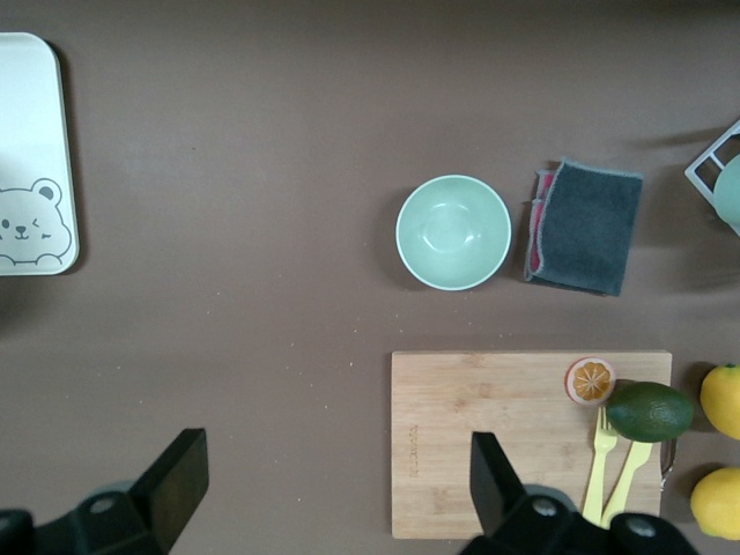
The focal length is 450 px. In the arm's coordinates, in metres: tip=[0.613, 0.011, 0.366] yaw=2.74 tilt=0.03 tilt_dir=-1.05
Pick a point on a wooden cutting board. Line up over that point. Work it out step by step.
Wooden cutting board: pixel (448, 396)
Going straight down, the gripper lands at: (368, 299)
Error right in the image ≈ 0.092 m
Error up in the image ≈ -0.115 m
Image right, in the arm's axes = (cos(yaw), sin(yaw)) = (cos(2.74), sin(2.74)) = (-0.920, 0.391)
Image up, in the arm's axes = (-sin(yaw), cos(yaw)) = (-0.391, -0.920)
Move = error right × image right + error up × image up = 0.092 × (-0.920, 0.391) + (-0.115) × (-0.391, -0.920) = (-0.040, 0.142) m
Goal = tip + move = (0.613, 0.011) + (-0.040, 0.142) = (0.573, 0.153) m
Distance to move = √((-0.040)² + 0.142²) = 0.148 m
Lined up before moving (within 0.02 m)? 0.148 ≥ 0.02, so no
